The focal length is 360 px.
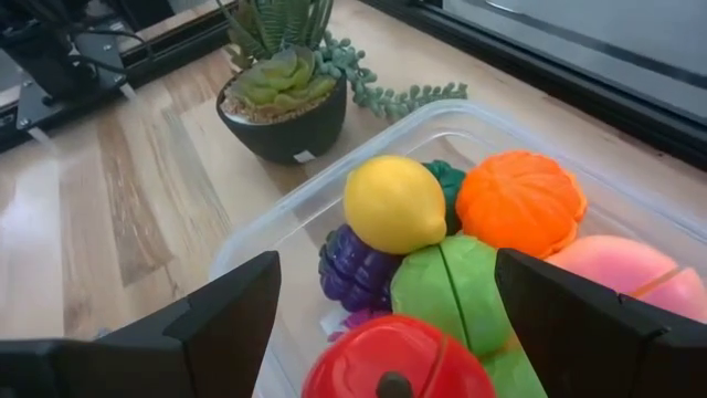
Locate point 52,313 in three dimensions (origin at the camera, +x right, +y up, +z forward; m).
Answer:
(-0.217, -0.081, 0.255)

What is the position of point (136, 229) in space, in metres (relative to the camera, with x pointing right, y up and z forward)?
(-0.178, -0.023, 0.291)

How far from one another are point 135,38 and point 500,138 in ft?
1.71

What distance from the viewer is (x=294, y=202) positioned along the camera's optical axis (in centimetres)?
18.4

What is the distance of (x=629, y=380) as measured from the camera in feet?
0.20

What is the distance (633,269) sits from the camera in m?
0.12

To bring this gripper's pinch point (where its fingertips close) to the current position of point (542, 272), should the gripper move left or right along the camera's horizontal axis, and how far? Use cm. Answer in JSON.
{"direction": "right", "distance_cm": 3.4}

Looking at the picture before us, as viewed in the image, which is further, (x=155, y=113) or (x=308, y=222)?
(x=155, y=113)

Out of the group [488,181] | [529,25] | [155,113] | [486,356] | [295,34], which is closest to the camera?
[486,356]

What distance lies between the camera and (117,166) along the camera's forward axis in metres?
0.35

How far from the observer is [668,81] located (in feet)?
4.80

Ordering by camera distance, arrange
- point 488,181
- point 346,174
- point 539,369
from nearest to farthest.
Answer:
point 539,369
point 488,181
point 346,174

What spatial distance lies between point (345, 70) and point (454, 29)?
0.16 m

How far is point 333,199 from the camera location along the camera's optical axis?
194 mm

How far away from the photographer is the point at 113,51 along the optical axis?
0.46 m

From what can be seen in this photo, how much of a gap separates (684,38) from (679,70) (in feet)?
0.83

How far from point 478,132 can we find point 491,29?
19.7cm

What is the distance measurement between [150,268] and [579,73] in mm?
358

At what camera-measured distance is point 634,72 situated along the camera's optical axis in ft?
5.03

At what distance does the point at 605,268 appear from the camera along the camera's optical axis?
0.12m

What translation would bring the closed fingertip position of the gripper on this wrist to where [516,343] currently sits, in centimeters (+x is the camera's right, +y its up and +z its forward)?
(5.0, -3.5, 2.4)

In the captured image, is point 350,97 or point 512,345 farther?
point 350,97

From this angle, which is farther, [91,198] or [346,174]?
[91,198]

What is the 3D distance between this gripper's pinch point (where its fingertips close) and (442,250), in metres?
0.04

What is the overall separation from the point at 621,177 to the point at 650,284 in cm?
14.8

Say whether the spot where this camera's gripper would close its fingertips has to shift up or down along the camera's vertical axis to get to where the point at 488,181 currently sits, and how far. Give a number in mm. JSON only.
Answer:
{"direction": "up", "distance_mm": 27}

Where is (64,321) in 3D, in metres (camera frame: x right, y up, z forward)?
(-0.203, -0.084, 0.248)
